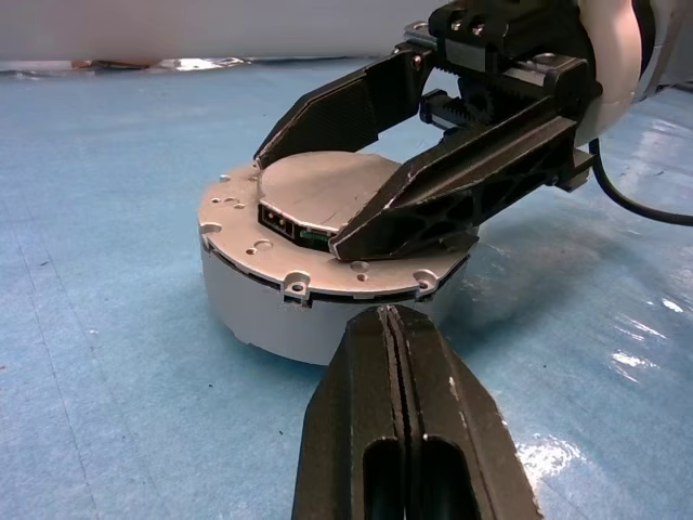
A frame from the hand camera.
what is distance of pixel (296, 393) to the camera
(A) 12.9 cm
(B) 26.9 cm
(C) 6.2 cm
A
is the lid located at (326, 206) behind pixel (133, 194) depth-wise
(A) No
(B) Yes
A
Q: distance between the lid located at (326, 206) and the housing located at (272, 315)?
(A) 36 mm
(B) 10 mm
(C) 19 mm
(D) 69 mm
A
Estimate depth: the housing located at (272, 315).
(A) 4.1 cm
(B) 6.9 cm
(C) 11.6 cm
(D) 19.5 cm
C
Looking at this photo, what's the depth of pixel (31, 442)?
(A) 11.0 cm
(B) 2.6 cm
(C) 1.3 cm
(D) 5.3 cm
A
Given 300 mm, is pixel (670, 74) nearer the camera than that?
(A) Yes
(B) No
A
